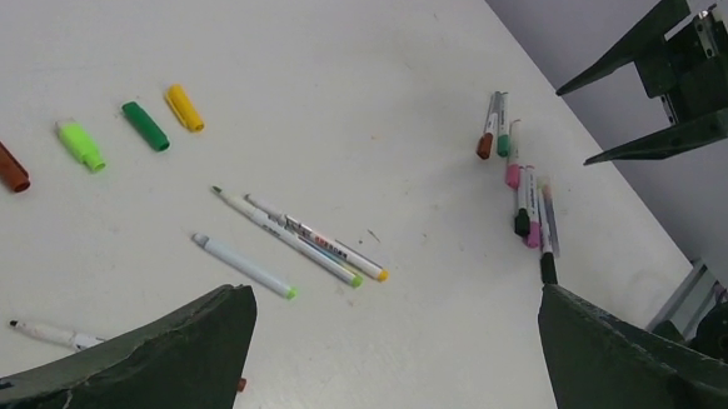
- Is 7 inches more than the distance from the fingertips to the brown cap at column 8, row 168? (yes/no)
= no
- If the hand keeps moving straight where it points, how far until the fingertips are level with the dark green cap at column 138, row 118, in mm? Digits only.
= 215
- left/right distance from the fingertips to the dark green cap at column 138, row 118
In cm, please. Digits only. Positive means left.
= +19.3
